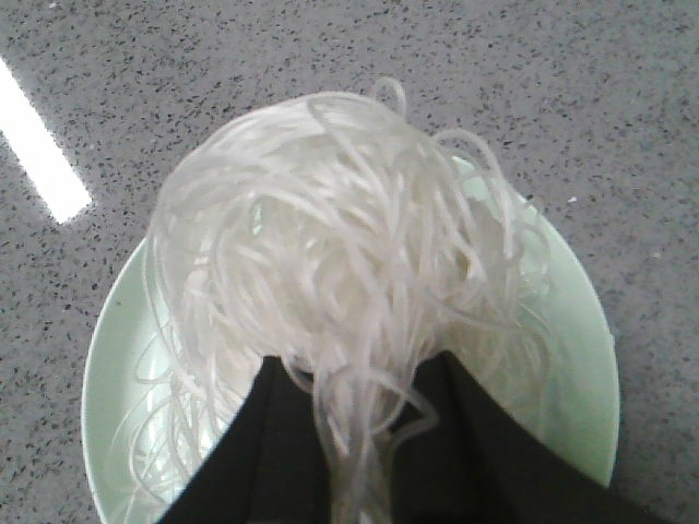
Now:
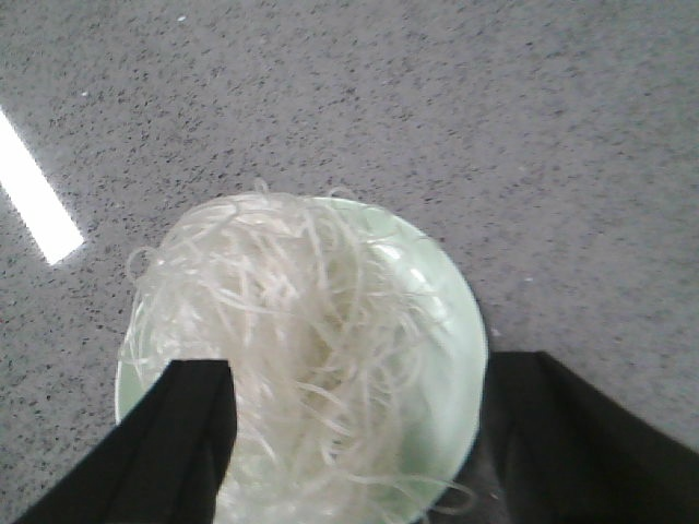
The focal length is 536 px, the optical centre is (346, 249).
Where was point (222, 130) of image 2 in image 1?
[228, 50]
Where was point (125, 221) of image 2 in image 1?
[101, 167]
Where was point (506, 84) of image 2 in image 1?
out of view
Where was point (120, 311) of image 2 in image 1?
[94, 286]
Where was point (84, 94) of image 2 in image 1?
[52, 6]
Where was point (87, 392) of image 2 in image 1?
[49, 395]
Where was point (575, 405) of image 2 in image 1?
on the gripper
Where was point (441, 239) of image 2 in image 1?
[530, 197]
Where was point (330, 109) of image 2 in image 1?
[369, 23]
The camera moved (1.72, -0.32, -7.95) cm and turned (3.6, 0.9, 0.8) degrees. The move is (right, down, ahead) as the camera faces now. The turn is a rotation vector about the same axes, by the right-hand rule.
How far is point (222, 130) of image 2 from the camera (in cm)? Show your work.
In image 1: (228, 50)
Lens distortion: small
With the camera's turn undone = (228, 50) rotated by (-3.6, -0.9, -0.8) degrees = (219, 89)
Disparity in y = 89 - 130 = -41 px
Pixels from centre = 89 - 249 = -160 px
Depth = (focal length * move down - pixels from centre * move ahead) / disparity = (536 * (-0.32) - (-160) * (-7.95)) / (-41) = (-171.52 - 1272) / (-41) = -1443.52 / (-41) = 35.2 cm
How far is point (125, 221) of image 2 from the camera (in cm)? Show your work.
In image 1: (101, 167)
Lens distortion: small
With the camera's turn undone = (101, 167) rotated by (-3.6, -0.9, -0.8) degrees = (92, 204)
Disparity in x = 92 - 125 = -33 px
Pixels from centre = 92 - 346 = -254 px
Depth = (focal length * move right - pixels from centre * move ahead) / disparity = (536 * 1.72 - (-254) * (-7.95)) / (-33) = (921.92 - 2019.3) / (-33) = -1097.38 / (-33) = 33.3 cm
